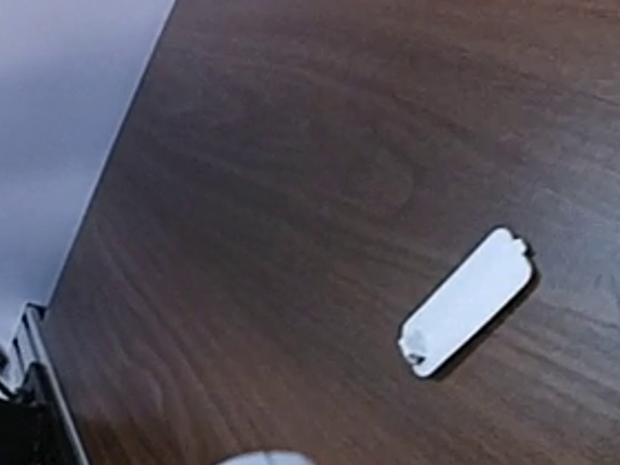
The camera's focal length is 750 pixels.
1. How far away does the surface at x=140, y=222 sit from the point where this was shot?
Estimated at 57.4 cm.
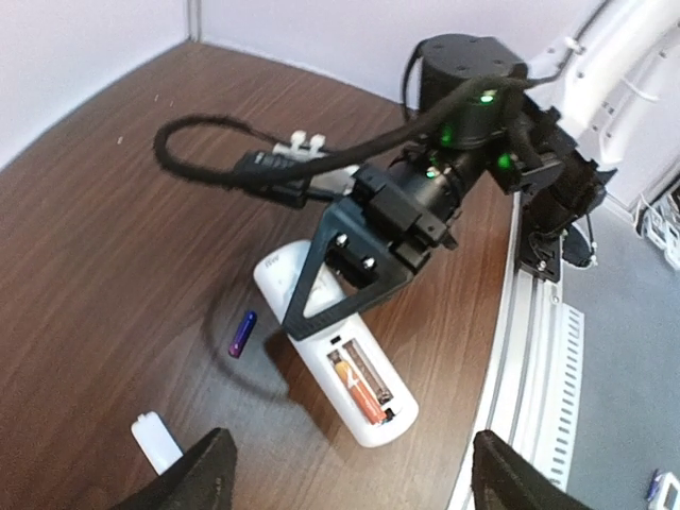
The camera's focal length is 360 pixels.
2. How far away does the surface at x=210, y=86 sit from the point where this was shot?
Estimated at 51.0 cm.
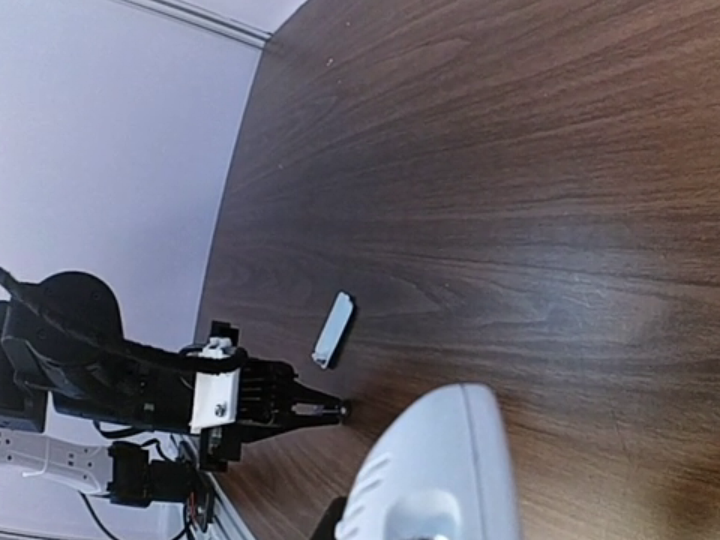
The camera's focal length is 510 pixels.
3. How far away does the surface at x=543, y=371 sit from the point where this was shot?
Estimated at 22.7 cm.
